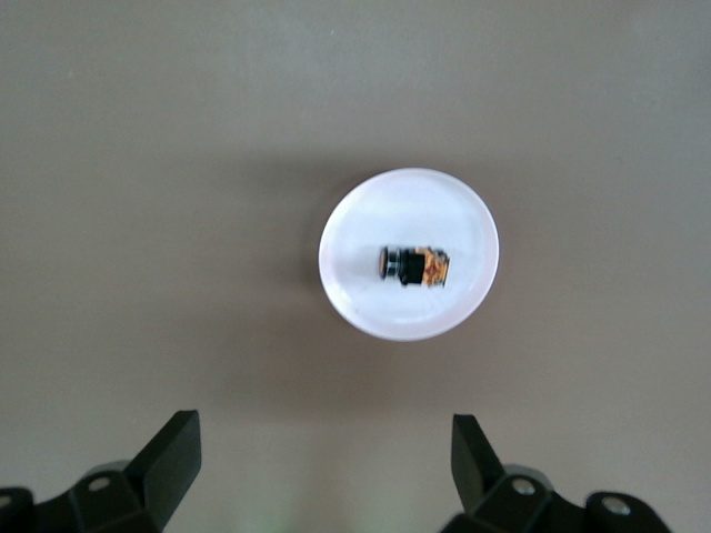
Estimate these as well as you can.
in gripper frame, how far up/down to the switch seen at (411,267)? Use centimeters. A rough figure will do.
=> up by 3 centimeters
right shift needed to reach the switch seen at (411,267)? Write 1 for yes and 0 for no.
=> 1
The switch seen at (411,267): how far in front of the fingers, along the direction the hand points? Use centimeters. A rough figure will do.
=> 27 centimeters
